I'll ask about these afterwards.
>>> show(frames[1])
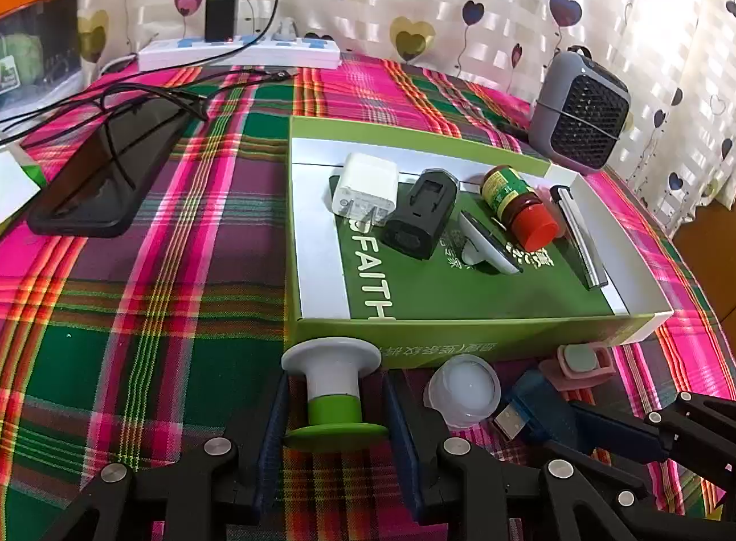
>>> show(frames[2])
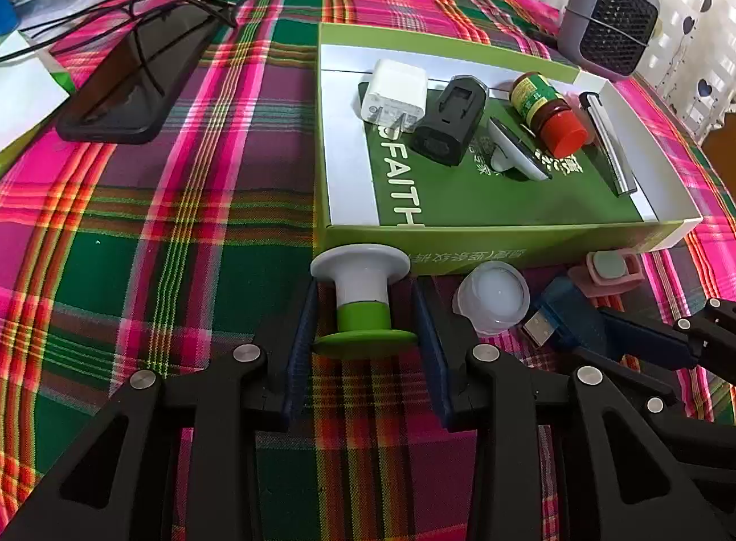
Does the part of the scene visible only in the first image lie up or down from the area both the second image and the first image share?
up

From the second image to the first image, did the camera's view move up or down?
up

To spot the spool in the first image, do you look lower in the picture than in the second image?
yes

